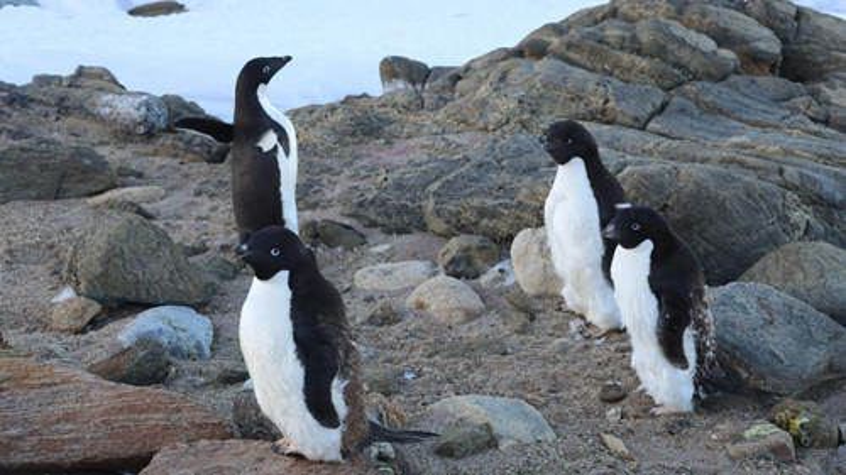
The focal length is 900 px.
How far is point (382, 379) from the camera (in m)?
4.609
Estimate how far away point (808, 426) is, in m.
4.250
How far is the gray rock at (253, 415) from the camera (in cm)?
389.3
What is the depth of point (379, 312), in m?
5.852
